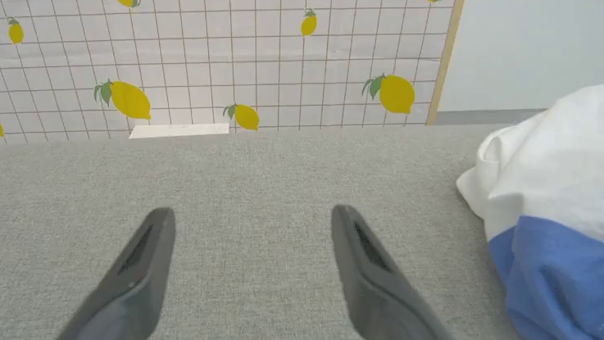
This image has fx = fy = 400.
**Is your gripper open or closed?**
It's open.

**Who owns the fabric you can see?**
I can't tell from the photo.

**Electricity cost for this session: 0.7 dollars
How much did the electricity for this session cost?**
0.7 dollars

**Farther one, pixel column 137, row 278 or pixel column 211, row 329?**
Pixel column 211, row 329

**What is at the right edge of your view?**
A white and blue cloth

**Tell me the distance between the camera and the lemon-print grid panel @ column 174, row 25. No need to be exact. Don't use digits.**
Seven hundred eighty-eight millimetres

